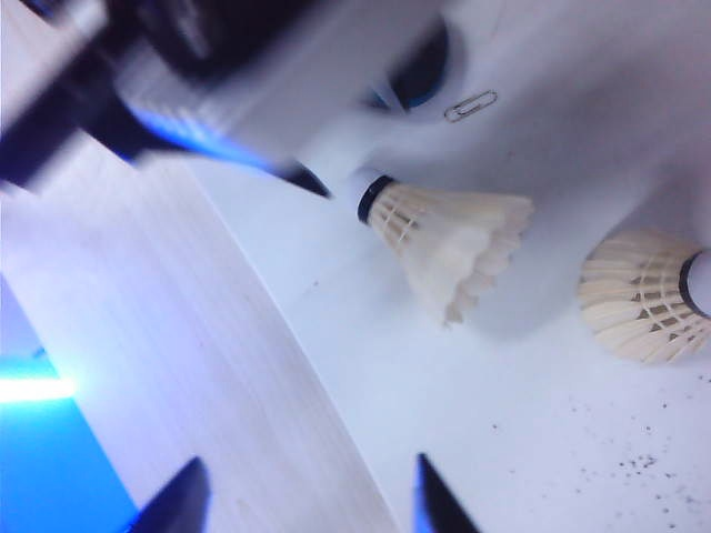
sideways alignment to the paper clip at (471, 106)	right 6 centimetres
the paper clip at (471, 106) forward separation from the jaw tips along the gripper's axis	21 centimetres
